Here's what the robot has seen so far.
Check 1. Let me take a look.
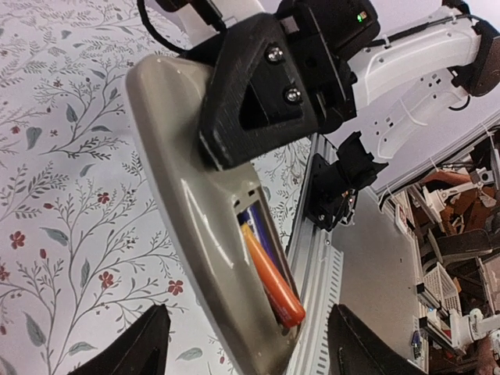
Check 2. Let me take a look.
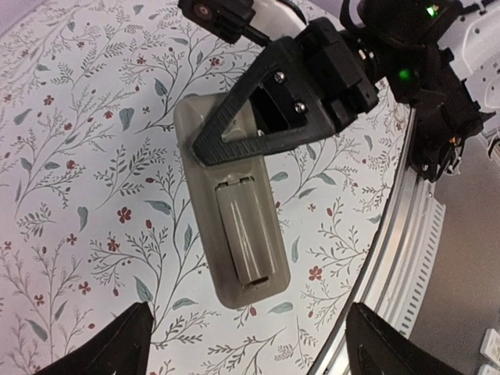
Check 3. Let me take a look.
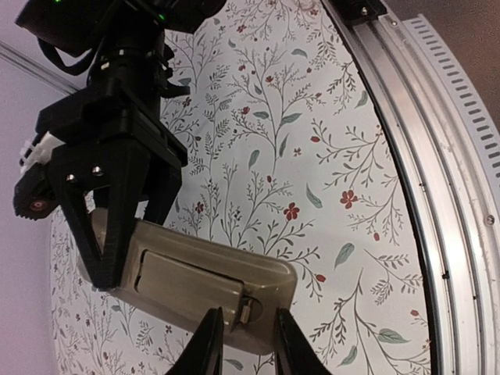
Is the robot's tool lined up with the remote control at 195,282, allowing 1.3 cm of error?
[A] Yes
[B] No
B
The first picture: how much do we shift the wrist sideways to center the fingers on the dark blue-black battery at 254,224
right by 0.2 cm
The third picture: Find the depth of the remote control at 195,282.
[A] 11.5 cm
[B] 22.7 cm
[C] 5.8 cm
A
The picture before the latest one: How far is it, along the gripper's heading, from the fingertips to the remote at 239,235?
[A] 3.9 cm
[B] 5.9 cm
B
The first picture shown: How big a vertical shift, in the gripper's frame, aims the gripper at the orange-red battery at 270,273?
up by 2.0 cm
